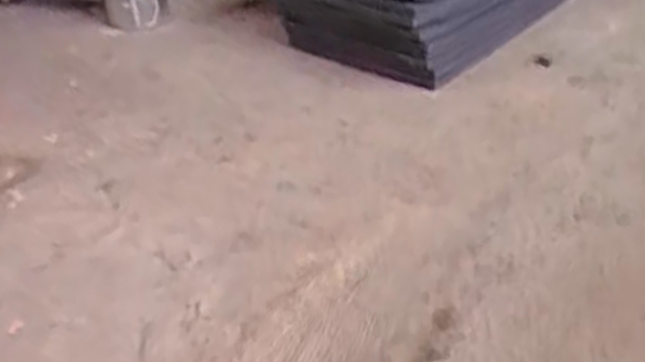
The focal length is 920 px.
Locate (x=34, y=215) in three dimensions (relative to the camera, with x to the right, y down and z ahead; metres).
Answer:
(-0.323, 0.040, 1.102)

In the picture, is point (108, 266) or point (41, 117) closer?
point (108, 266)

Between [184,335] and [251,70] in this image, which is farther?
[251,70]

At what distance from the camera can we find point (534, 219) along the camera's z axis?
1.07 meters

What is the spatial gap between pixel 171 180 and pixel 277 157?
13.7cm

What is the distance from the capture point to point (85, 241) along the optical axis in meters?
1.04

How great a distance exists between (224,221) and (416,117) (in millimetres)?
299

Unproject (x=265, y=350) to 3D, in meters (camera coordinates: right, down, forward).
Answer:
(-0.054, 0.165, 0.906)

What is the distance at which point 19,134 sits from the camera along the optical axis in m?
1.27

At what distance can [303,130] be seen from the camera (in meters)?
1.29

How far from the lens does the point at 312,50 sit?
4.653 feet

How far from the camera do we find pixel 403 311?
90.3 centimetres

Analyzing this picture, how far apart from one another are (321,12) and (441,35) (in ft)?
0.62

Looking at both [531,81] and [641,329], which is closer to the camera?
[641,329]

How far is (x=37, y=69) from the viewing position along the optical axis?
143.6cm

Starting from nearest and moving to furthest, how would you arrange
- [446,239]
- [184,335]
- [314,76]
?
[184,335] < [446,239] < [314,76]

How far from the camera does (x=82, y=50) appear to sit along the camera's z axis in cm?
148.8

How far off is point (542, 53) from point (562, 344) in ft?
2.12

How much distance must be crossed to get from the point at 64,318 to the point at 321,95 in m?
0.52

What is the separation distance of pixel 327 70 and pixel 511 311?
0.60 m

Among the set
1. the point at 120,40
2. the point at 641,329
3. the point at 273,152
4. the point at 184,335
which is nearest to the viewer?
the point at 641,329

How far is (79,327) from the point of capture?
0.94 m

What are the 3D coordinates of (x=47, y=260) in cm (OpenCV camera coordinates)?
(-28.9, 8.6, 102.9)
